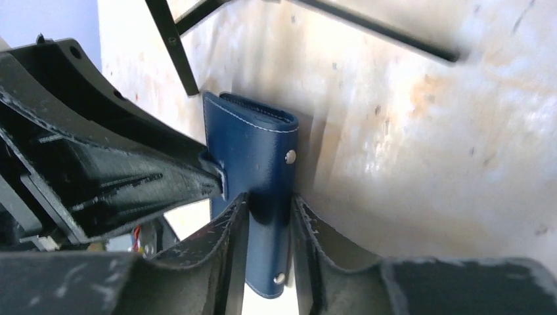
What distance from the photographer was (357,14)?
0.365ft

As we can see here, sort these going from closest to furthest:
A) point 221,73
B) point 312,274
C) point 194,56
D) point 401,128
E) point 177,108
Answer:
point 312,274
point 401,128
point 221,73
point 194,56
point 177,108

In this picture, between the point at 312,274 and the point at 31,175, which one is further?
the point at 31,175

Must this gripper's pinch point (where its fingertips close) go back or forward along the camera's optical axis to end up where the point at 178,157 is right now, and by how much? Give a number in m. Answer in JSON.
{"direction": "forward", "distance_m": 0.037}

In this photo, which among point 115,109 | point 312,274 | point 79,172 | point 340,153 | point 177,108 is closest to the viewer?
point 312,274

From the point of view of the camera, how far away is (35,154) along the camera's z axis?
133 mm

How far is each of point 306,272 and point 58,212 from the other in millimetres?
138

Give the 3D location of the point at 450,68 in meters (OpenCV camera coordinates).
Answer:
(0.054, -0.029, 0.089)

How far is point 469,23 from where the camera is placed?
83 mm

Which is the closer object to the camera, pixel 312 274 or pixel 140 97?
pixel 312 274

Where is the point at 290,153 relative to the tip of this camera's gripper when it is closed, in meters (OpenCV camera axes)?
(0.009, -0.023, -0.019)

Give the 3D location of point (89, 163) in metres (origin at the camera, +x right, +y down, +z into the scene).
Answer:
(-0.101, 0.002, 0.149)

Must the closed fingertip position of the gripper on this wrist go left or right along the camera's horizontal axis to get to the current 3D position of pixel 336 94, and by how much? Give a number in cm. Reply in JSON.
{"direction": "right", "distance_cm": 2.9}

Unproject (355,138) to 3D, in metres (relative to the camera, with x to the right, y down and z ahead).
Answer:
(0.032, -0.009, 0.119)

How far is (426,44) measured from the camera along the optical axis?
0.305 ft

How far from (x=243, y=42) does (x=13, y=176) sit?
138 millimetres

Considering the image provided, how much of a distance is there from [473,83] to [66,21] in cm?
65.0

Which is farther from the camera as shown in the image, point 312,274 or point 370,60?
point 370,60

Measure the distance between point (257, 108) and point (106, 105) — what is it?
0.10 meters

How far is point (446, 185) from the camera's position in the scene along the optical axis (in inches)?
3.69

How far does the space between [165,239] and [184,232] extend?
66 millimetres

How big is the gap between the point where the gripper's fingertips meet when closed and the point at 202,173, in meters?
0.04

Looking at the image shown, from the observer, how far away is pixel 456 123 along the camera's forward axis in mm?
89

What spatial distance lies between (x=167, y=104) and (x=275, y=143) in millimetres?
199

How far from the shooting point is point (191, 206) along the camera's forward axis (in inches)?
10.53

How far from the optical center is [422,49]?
3.70 inches

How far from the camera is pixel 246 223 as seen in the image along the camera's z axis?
125 mm
